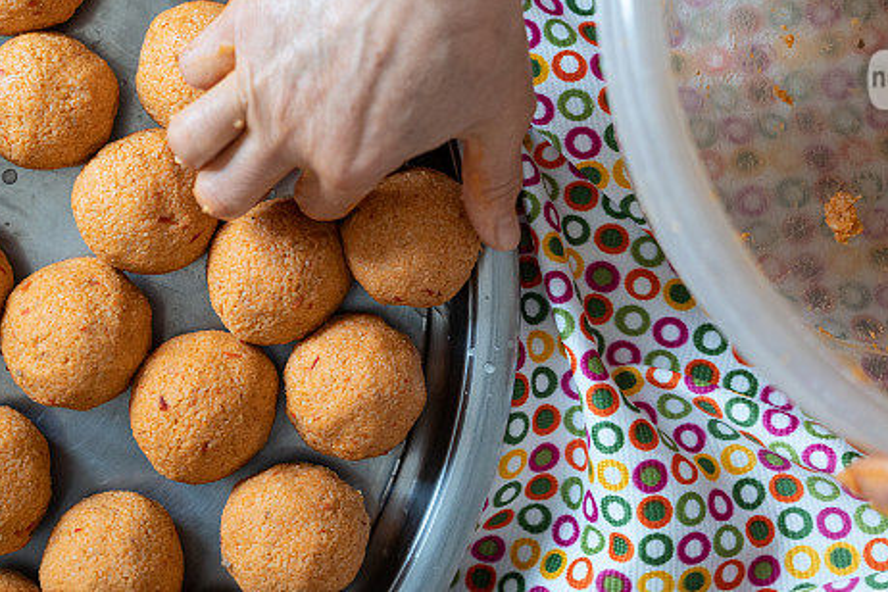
> Please check if the raw meatball located at [202, 406]'s width goes beyond 4 cm. Return JSON.
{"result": true}
> What's the camera's distance to the raw meatball located at [202, 406]? Report lengths in centimetres. Return JSON.
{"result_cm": 49.7}
